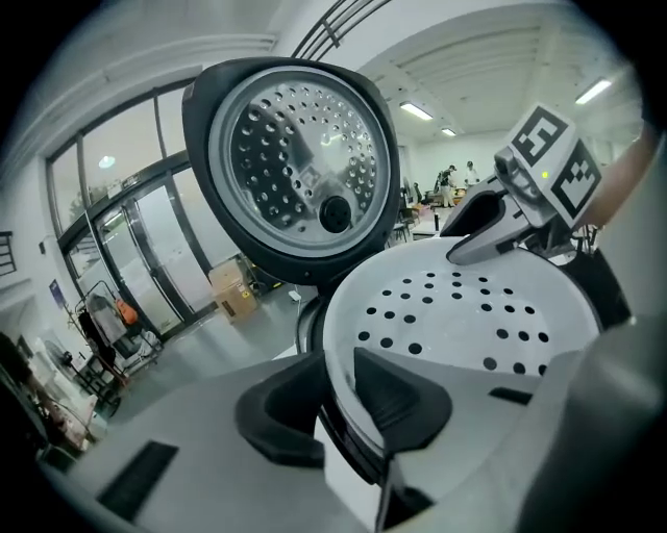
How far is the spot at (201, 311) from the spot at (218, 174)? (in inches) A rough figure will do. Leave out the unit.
130
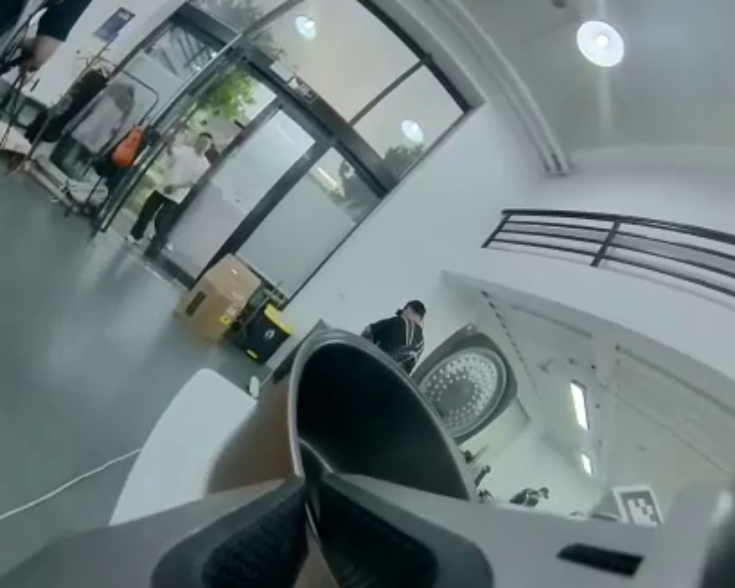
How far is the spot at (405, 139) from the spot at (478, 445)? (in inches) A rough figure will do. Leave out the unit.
214
